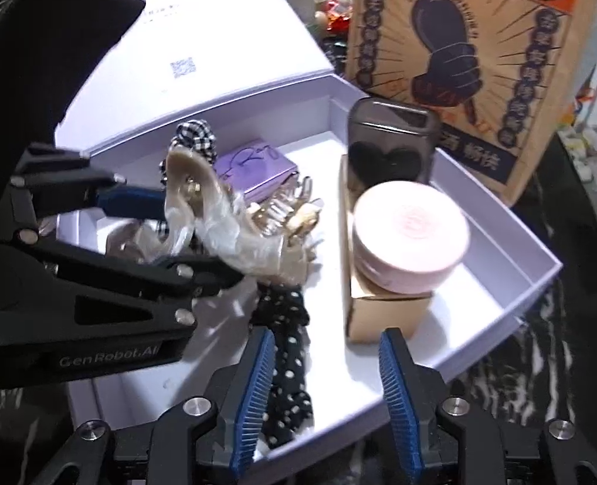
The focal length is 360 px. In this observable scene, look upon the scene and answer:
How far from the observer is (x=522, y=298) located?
13.0 cm

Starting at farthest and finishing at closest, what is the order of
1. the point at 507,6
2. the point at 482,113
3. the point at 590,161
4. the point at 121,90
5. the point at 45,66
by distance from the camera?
the point at 590,161 > the point at 121,90 > the point at 482,113 > the point at 507,6 > the point at 45,66

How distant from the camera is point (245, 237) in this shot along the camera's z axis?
14.5 centimetres

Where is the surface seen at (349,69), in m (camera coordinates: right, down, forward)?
(0.037, -0.131, 0.249)

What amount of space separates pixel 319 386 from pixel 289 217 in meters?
0.088

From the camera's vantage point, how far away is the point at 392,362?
9.8cm

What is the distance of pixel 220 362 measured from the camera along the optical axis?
0.180 m

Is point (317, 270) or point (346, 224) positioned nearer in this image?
point (346, 224)

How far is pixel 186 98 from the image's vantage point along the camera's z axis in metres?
0.240

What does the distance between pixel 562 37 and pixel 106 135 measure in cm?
29.7

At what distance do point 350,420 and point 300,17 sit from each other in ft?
1.189

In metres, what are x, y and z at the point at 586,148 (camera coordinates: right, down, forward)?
(1.431, -0.479, 1.339)

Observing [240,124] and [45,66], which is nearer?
[45,66]

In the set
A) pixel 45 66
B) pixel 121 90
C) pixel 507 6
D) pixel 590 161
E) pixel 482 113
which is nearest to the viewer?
pixel 45 66

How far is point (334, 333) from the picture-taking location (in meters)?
0.186

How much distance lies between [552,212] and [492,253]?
11.3 centimetres

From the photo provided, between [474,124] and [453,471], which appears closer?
[453,471]

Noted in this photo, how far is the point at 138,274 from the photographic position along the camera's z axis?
0.117 metres

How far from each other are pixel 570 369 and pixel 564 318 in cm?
3.5

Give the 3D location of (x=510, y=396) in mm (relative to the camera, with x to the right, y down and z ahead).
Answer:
(111, 83, 155)

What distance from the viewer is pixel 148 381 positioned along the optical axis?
6.84 inches

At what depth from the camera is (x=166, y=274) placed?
0.126 metres
